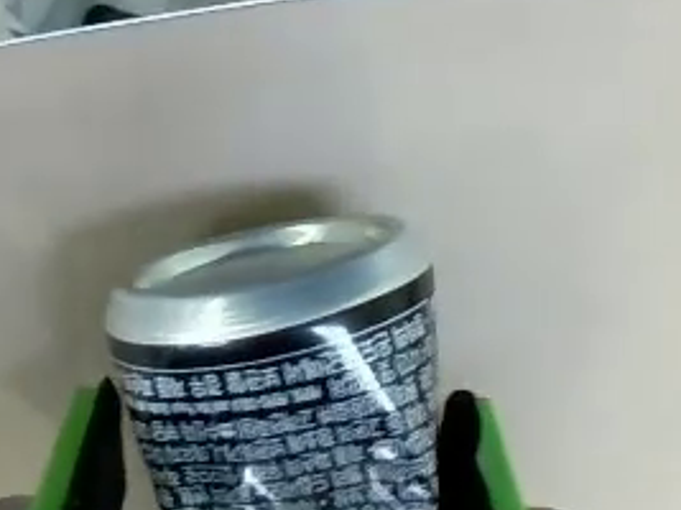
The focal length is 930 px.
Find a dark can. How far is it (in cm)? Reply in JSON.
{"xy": [274, 348], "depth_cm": 11.7}
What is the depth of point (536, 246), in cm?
17.2
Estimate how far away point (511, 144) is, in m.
0.169
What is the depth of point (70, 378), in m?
0.163
